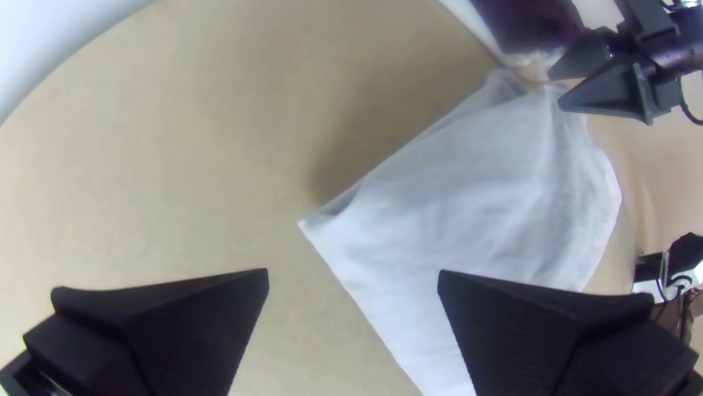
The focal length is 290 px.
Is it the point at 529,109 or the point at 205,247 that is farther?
the point at 529,109

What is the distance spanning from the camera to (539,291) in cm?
6.2

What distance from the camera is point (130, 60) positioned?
0.17m

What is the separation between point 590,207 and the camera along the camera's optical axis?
19.0 centimetres

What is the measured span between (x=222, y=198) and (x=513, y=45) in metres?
0.33

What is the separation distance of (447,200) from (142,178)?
0.18 m

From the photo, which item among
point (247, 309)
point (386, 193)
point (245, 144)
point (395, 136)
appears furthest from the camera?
point (395, 136)

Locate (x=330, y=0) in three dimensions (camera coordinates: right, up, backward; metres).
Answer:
(-0.020, 0.193, -0.235)

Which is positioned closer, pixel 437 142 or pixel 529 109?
pixel 437 142

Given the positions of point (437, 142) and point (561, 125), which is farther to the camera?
point (561, 125)

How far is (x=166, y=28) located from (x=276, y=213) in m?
0.20

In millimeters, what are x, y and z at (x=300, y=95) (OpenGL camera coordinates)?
(-36, 73, -196)

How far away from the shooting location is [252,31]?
20.2 cm

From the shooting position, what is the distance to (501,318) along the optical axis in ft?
0.22

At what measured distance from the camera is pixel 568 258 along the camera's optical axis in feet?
0.54

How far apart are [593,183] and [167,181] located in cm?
34.3

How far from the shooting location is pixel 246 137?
0.18m

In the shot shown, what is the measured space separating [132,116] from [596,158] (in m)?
0.41

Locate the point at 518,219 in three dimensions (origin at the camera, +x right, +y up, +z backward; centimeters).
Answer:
(10.1, -1.3, -15.6)

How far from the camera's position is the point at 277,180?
17.5 cm

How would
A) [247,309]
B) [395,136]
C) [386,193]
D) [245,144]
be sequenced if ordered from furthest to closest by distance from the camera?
1. [395,136]
2. [245,144]
3. [386,193]
4. [247,309]

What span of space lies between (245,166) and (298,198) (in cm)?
3.9

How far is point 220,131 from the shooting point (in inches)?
6.80
